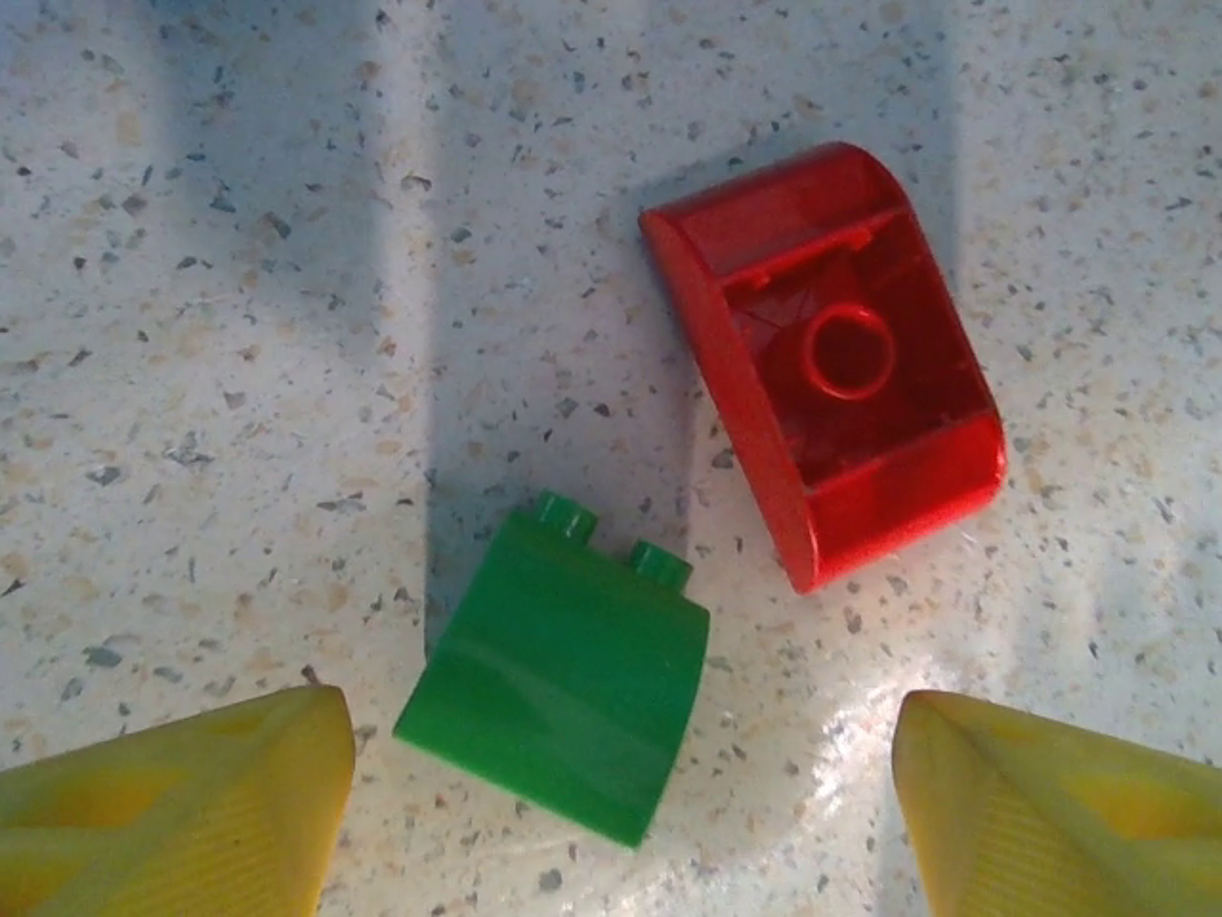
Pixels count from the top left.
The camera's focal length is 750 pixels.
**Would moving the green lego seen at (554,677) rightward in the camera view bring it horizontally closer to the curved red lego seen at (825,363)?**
yes

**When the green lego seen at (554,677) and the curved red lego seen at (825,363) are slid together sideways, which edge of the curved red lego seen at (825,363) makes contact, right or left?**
left

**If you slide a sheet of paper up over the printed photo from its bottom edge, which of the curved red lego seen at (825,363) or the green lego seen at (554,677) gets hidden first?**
the green lego

